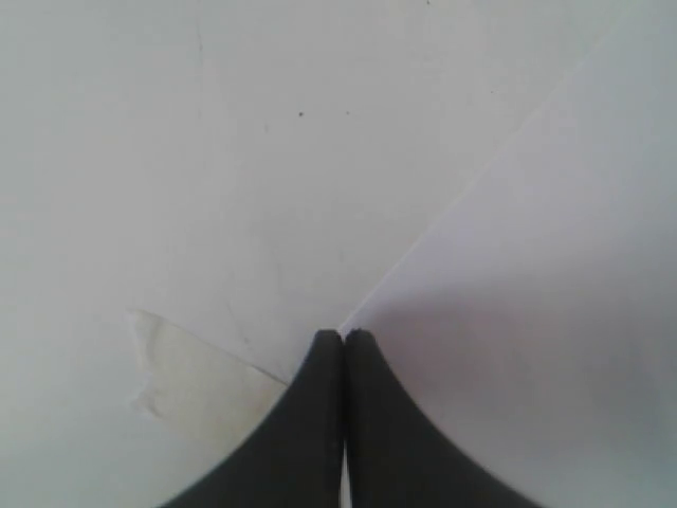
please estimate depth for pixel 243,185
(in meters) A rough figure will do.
0.13 m.
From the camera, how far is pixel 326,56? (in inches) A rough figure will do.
6 in.
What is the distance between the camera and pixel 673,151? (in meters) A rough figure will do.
0.17 m.
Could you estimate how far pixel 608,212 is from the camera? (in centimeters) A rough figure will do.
16 cm.
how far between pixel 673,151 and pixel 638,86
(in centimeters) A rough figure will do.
2 cm.
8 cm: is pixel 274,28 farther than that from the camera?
Yes.
